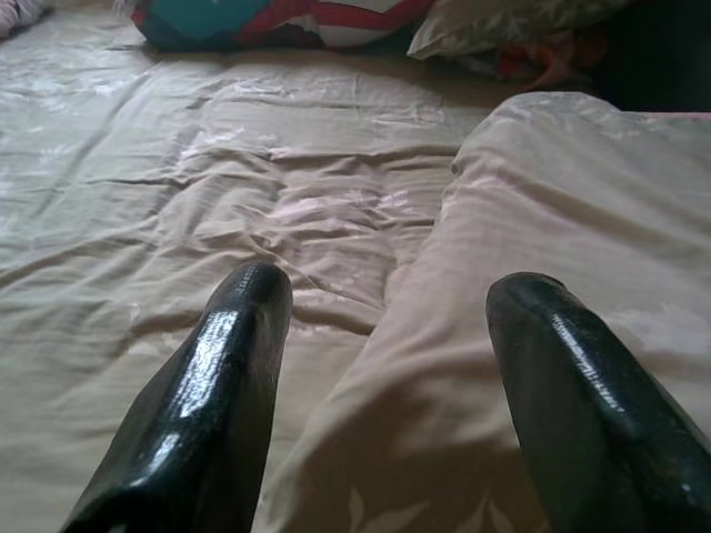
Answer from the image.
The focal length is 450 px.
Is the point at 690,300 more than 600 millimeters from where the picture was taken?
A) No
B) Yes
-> A
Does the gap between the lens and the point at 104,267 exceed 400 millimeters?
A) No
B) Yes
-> B
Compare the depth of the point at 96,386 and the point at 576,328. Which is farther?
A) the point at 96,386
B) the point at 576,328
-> A
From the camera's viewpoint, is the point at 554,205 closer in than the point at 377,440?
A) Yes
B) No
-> B
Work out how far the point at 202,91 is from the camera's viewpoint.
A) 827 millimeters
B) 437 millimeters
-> A
